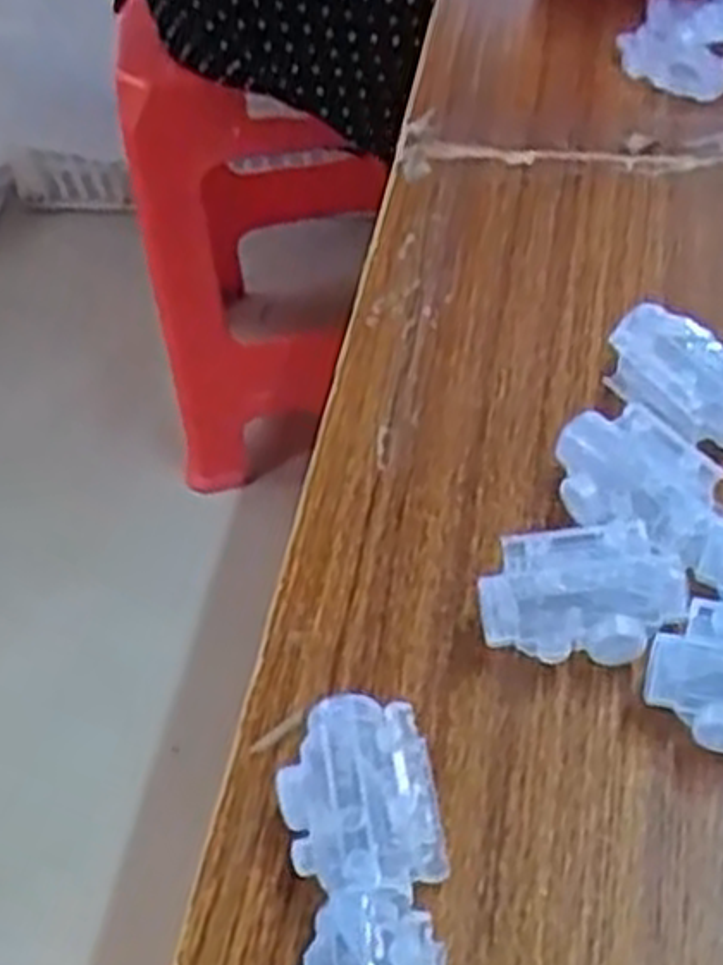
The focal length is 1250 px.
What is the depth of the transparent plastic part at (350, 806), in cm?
38.6
